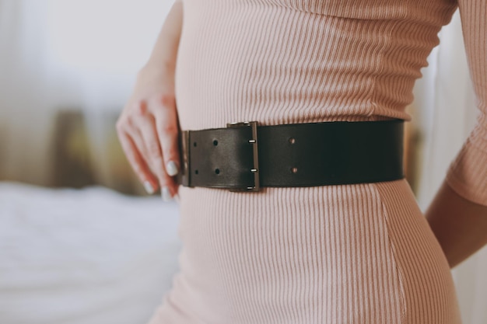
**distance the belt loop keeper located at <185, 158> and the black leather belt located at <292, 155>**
Approximately 6.2 inches.

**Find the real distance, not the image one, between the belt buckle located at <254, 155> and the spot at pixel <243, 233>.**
Approximately 3.2 inches.

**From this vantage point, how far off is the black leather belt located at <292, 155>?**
Approximately 30.9 inches.

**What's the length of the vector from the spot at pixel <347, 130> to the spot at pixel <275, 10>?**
Approximately 5.7 inches.

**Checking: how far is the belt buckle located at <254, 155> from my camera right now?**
Approximately 31.4 inches.

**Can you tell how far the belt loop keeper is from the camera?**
Approximately 35.1 inches.

